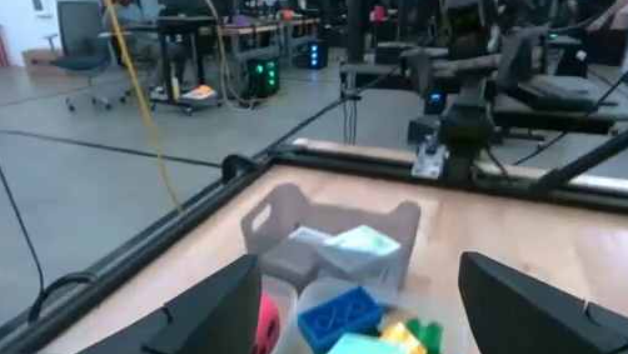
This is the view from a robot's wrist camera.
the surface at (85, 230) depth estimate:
214 cm
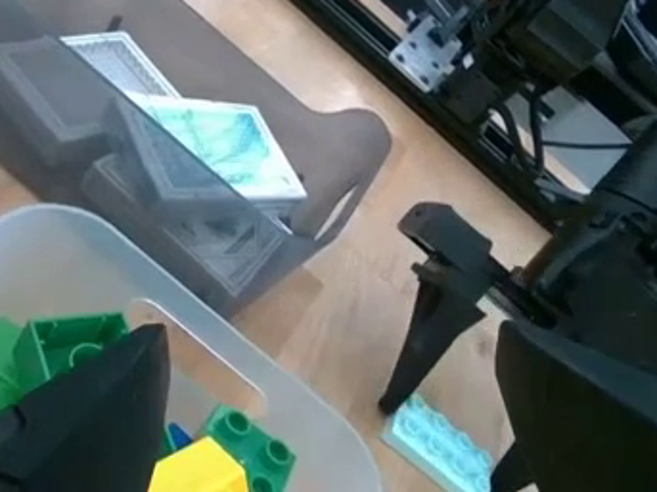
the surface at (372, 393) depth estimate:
33 cm
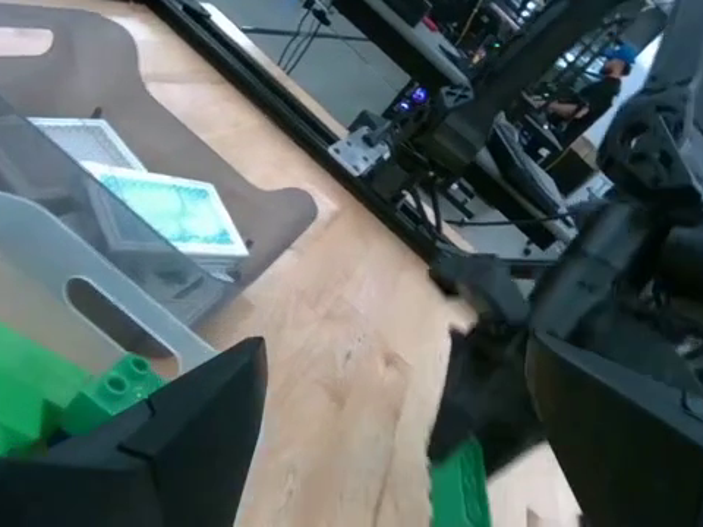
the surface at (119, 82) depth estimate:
33 cm
